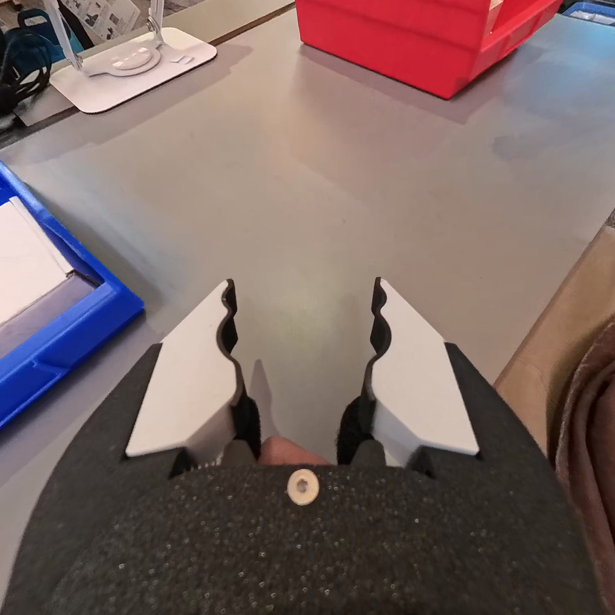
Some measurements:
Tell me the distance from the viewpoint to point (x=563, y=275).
I'd say 209 millimetres.
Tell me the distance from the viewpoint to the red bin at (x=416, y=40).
I'd say 297 millimetres.
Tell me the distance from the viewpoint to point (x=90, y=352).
I'd say 183 millimetres.
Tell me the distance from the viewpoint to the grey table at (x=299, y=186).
I'd say 272 millimetres.
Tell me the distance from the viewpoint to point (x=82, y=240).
I'd say 255 millimetres.
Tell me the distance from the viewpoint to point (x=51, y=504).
I'd say 50 millimetres.
